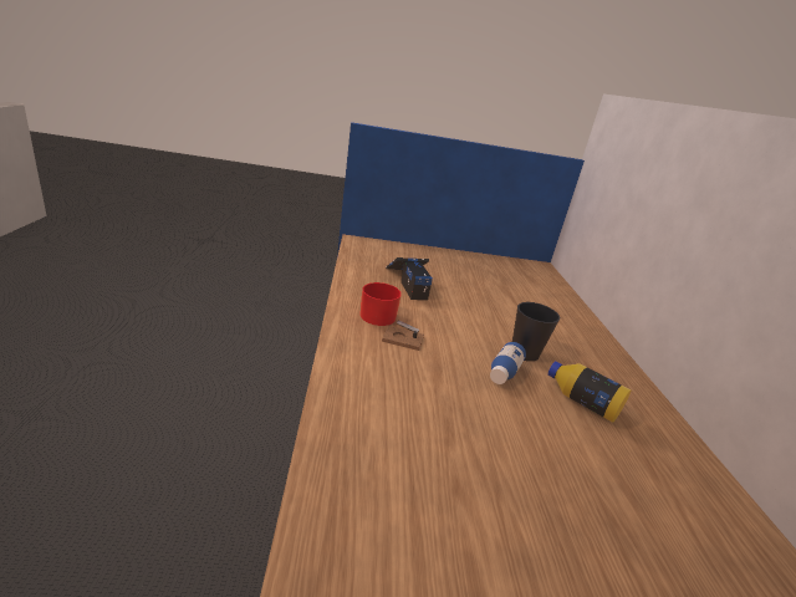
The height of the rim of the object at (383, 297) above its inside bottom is 59 mm.
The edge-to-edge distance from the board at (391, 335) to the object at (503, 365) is 139 mm.
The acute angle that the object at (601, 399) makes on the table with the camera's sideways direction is 43 degrees.
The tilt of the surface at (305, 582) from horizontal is 0 degrees.
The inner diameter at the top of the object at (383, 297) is 77 mm.
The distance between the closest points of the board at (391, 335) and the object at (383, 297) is 12 mm.
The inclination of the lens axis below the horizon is 27 degrees.
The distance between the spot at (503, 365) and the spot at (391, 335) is 226 mm.
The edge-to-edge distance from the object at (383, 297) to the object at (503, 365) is 227 mm.
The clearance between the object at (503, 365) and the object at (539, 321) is 20 mm.
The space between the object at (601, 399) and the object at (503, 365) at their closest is 50 mm.
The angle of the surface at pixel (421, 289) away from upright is 0 degrees.
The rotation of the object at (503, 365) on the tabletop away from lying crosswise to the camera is 60 degrees.
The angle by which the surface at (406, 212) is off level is 90 degrees.
